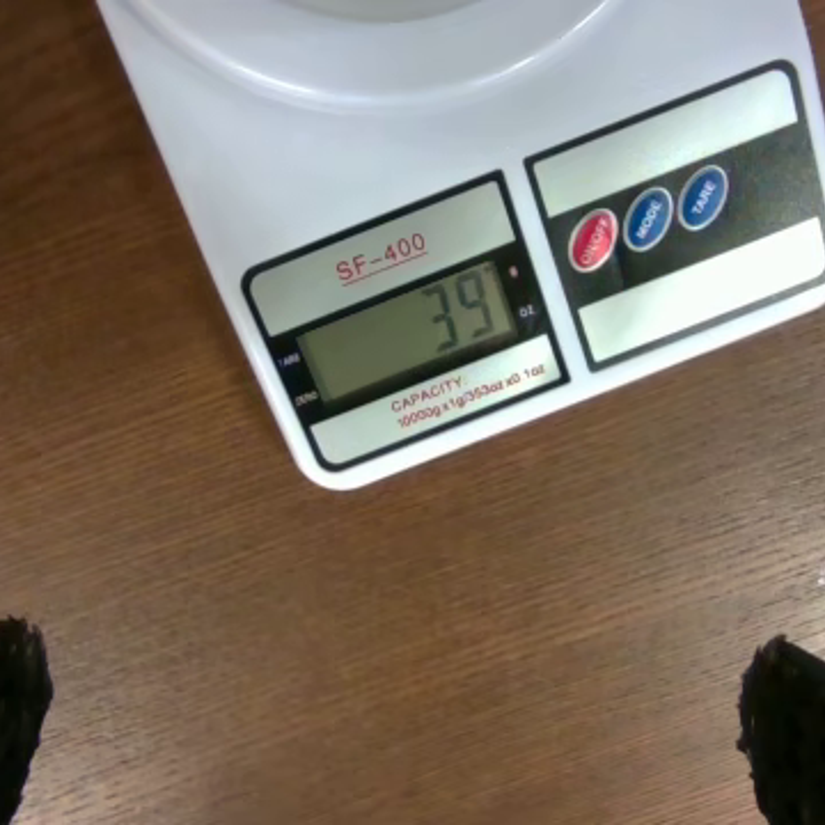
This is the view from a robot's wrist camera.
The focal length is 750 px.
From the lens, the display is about 0.186 metres away.
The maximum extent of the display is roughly 0.052 metres.
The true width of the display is 0.018 metres.
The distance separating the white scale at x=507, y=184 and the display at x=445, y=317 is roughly 0.035 metres.
